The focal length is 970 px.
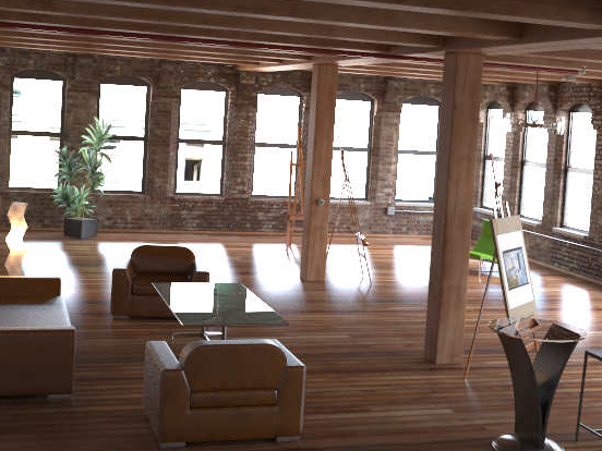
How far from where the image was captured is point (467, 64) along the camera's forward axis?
9.29m

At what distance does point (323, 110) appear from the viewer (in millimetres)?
13524

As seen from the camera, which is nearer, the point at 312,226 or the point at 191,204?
the point at 312,226

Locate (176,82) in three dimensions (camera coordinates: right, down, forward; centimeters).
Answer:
(-229, -263, 1766)

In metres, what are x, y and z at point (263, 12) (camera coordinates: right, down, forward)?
(-0.28, -1.60, 7.16)

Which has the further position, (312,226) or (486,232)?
(486,232)

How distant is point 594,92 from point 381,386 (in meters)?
8.03

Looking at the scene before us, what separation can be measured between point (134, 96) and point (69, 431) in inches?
445

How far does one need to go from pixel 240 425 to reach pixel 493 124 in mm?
12984

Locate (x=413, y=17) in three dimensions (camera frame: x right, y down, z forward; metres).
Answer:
(0.89, -1.64, 7.51)

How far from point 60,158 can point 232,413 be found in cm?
1040

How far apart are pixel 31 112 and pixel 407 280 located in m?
7.53

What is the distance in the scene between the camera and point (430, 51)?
9.54 m

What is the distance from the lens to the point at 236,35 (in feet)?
33.1

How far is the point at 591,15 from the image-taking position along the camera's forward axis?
631cm

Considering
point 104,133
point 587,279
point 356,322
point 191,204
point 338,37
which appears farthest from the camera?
point 191,204

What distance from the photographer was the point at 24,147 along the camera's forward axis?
1725cm

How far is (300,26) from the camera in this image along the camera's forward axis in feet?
28.7

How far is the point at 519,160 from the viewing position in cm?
1768

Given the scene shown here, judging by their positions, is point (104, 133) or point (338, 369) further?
point (104, 133)

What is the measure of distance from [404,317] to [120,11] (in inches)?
210

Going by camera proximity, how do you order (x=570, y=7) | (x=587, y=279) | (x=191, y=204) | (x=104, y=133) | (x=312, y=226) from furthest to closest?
(x=191, y=204)
(x=104, y=133)
(x=587, y=279)
(x=312, y=226)
(x=570, y=7)

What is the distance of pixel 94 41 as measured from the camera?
12510 mm
